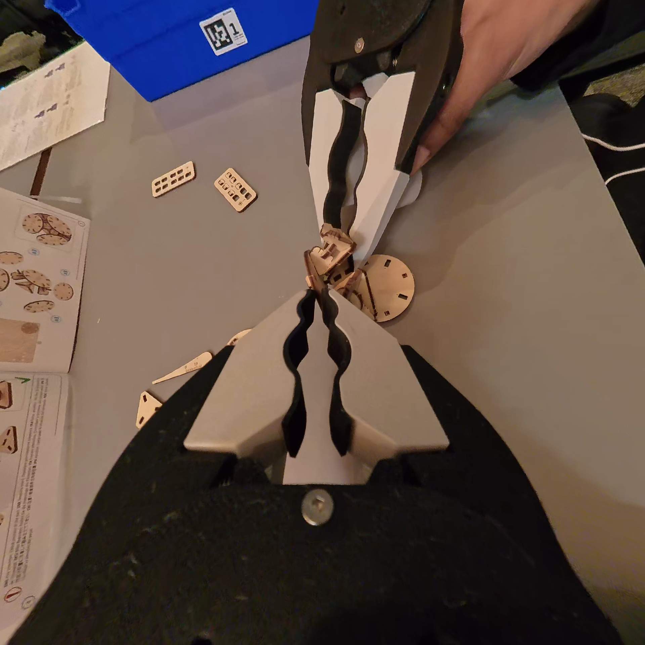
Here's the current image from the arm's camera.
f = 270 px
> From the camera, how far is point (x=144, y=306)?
about 26.2 centimeters
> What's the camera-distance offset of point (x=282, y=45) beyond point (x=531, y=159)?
about 11.0 centimeters
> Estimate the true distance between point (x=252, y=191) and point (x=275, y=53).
about 18.9 centimeters
